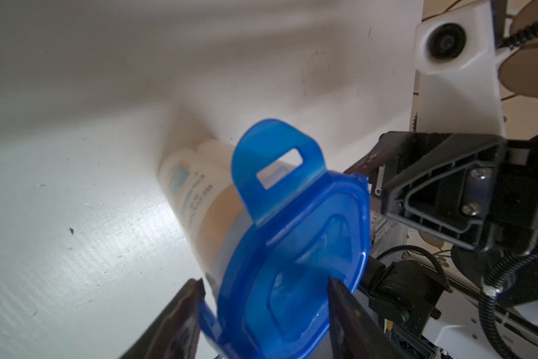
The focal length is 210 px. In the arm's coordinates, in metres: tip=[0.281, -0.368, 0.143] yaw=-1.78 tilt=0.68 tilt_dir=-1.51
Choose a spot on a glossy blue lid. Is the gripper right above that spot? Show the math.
Glossy blue lid: pixel (305, 243)
Going straight down, the gripper lands at: (178, 195)
Gap right in the image ≈ 0.011 m
Gap up in the image ≈ 0.025 m (measured parallel to the ground, though from here the point appears below the landing spot)
Image right, in the arm's axes = (cos(yaw), sin(yaw)) = (cos(-1.78), sin(-1.78)) = (-0.208, -0.978)
Image up, in the arm's axes = (-sin(yaw), cos(yaw)) = (0.978, -0.208)
Move = gap right * image right + gap up * image up = 0.011 * (-0.208, -0.978) + 0.025 * (0.978, -0.208) = (0.022, -0.016) m
Target = tip + move = (0.281, -0.368) + (0.022, -0.016) = (0.303, -0.384) m
Length of the move = sqrt(0.022^2 + (-0.016)^2) = 0.027 m
Lined up (within 0.02 m)? 0.027 >= 0.02, so no
